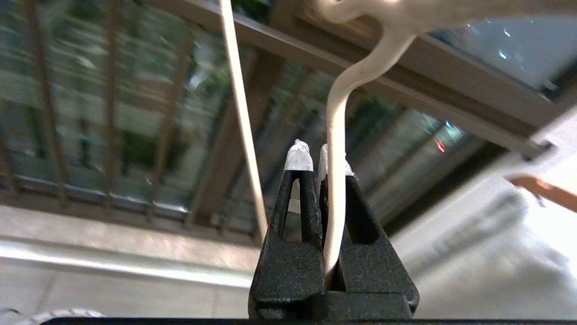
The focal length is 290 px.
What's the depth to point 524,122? Roughly 79.2 centimeters.
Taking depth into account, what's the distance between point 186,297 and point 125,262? Roughly 27.9 centimeters.
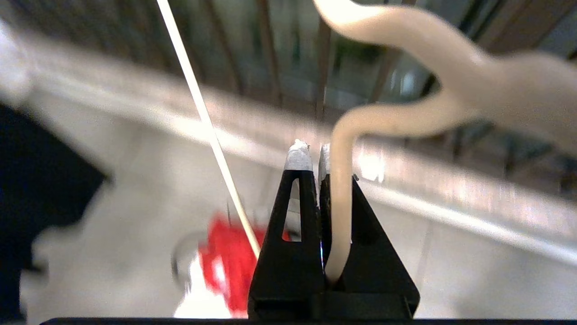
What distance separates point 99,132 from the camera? Roughly 124.7 centimeters.
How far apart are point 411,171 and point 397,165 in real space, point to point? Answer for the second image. Roughly 3.8 centimeters.
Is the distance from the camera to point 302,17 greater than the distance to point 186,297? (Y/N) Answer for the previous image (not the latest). N.
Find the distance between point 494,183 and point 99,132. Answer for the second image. Roughly 145.4 centimeters.
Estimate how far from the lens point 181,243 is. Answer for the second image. Roughly 106.3 centimeters.
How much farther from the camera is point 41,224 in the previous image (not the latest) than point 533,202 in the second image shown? 17.6 centimeters.
